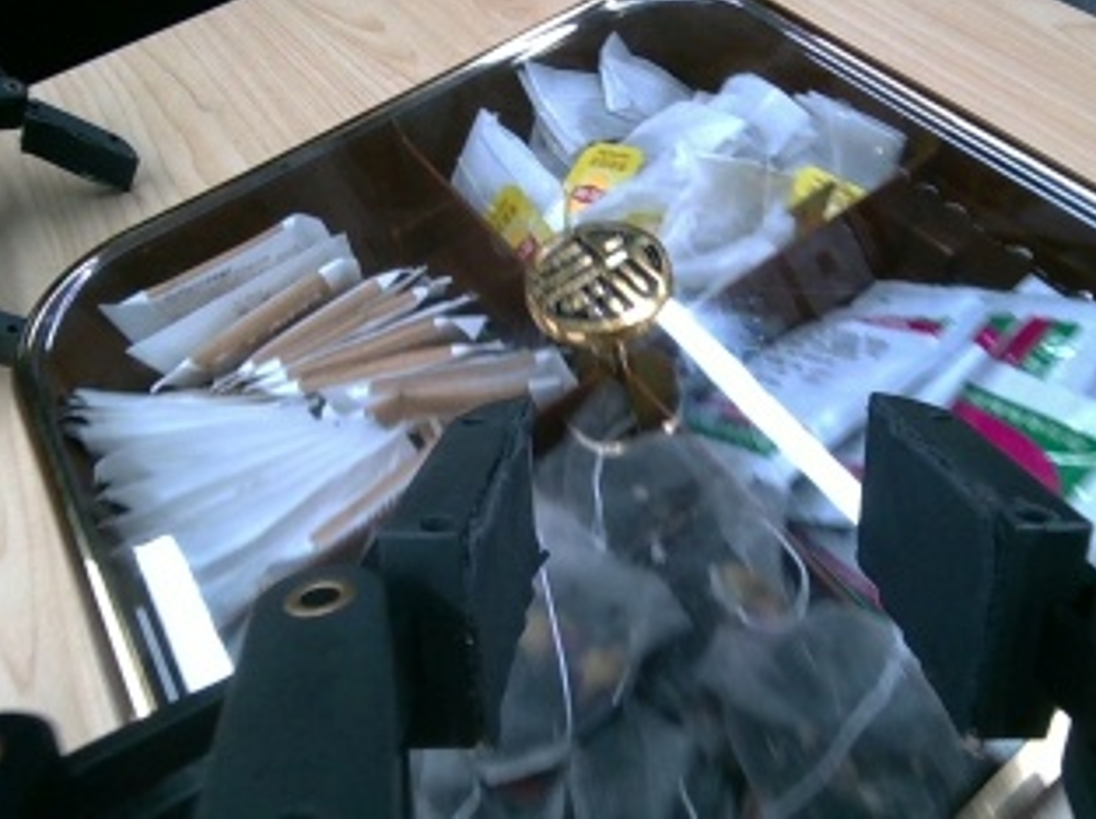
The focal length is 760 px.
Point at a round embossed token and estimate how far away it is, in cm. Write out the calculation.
Position in the image: (597, 285)
Edge pixels: (526, 288), (670, 288)
Size in pixels = 670 - 526 = 144 px
Physical size: about 3.2 cm
Depth = focal length * physical size / size in pixels = 760 * 3.2 / 144 = 16.9 cm
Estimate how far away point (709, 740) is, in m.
0.142
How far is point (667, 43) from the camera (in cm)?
28.1
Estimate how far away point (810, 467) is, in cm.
17.4
